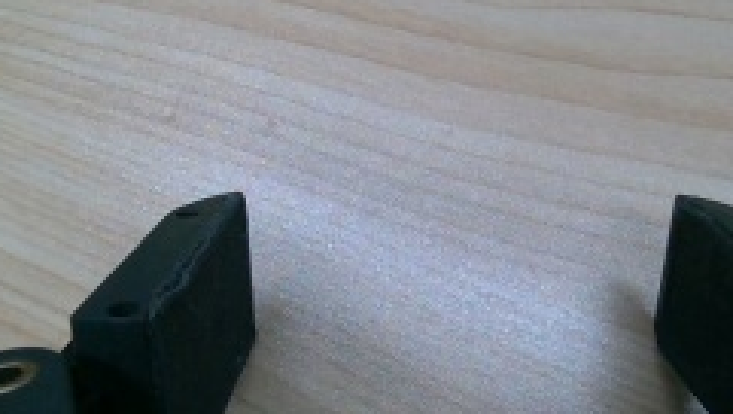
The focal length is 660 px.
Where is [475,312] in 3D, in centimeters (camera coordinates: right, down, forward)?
(1.8, 1.7, 10.5)

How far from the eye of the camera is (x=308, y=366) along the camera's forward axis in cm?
10.2

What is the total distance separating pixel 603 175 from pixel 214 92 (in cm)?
7.5

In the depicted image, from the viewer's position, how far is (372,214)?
115 mm

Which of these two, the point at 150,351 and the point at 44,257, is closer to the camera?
the point at 150,351

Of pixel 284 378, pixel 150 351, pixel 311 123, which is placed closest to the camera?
pixel 150 351

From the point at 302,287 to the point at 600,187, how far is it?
5.5cm

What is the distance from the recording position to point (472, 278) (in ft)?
0.353

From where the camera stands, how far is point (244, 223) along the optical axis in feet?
0.295

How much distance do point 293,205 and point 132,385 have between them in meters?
0.056

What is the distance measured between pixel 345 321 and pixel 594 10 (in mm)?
84

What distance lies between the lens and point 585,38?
5.23 inches

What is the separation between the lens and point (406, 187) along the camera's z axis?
11.7 cm

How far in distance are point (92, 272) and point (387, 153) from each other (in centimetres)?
5.4

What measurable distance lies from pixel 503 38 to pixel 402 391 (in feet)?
0.244

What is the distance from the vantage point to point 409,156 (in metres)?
0.120

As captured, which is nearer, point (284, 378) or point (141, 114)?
point (284, 378)

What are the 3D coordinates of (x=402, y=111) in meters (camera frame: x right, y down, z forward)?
(0.007, -0.018, 0.126)

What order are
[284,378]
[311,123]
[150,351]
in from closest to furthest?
1. [150,351]
2. [284,378]
3. [311,123]

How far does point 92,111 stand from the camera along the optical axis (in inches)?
5.08

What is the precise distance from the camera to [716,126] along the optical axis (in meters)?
0.121

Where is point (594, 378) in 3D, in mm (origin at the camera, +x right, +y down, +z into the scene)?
(35, 26, 98)

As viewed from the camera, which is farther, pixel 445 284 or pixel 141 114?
pixel 141 114
